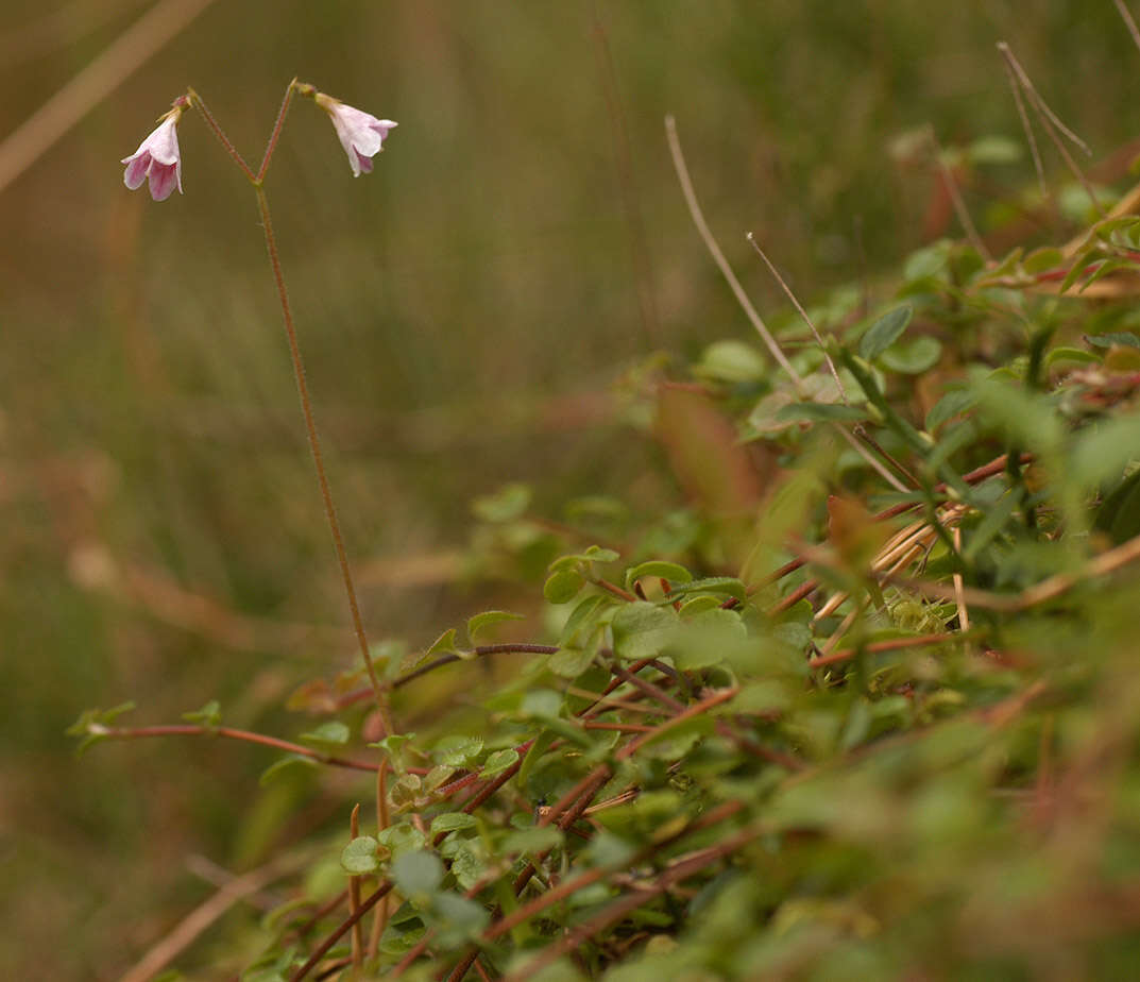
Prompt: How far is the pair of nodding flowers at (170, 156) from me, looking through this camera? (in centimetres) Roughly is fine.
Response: 18cm

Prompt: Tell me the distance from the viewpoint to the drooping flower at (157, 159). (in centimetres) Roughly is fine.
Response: 18cm

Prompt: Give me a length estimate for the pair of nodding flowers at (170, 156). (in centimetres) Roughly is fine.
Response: 3cm

